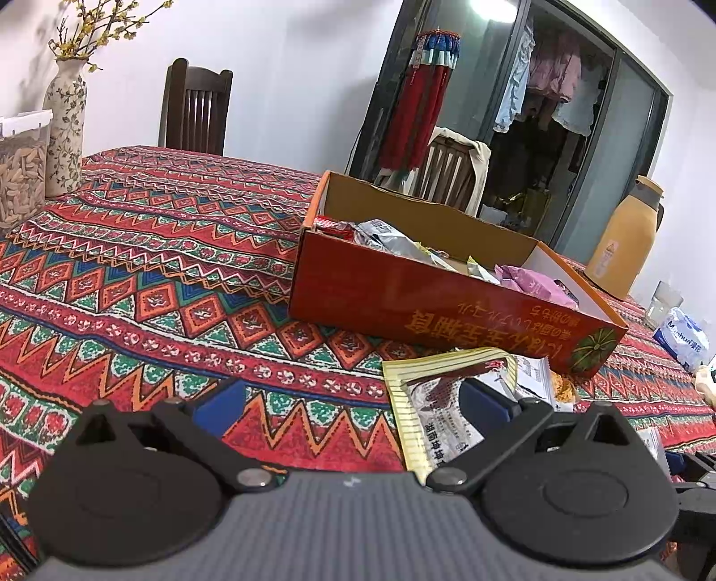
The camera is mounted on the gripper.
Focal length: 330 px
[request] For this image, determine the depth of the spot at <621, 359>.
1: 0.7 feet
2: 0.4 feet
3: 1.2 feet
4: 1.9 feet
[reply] 3
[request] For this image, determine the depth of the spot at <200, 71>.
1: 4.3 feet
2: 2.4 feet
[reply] 2
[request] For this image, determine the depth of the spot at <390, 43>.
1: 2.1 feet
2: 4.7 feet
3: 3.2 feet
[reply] 2
